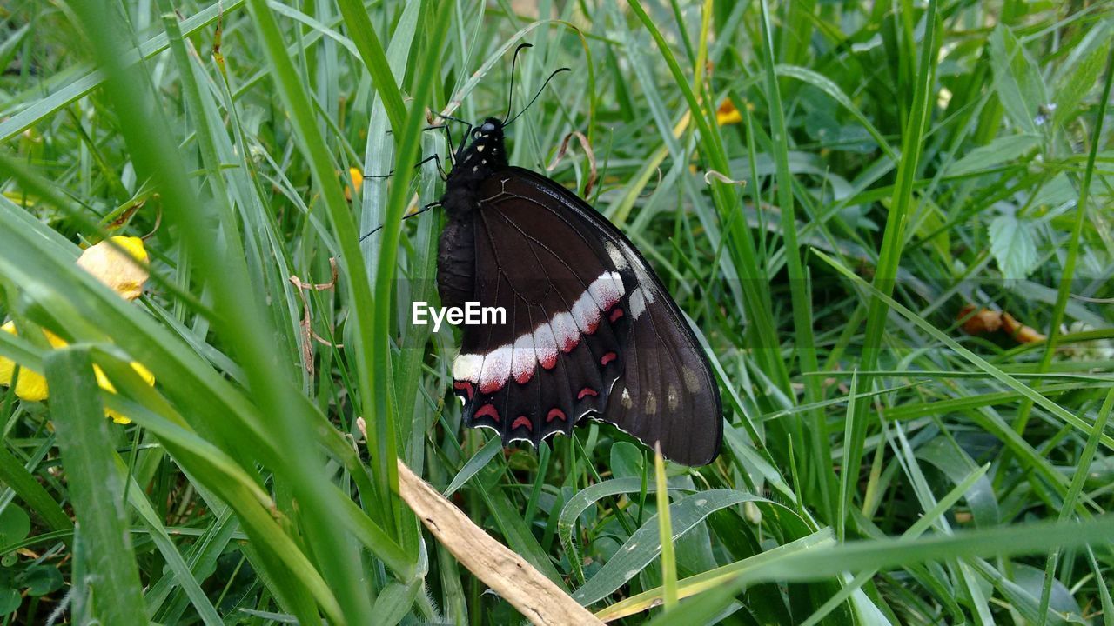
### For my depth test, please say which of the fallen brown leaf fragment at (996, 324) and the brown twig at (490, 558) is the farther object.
fallen brown leaf fragment

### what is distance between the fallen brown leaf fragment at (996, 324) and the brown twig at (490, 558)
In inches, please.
5.0

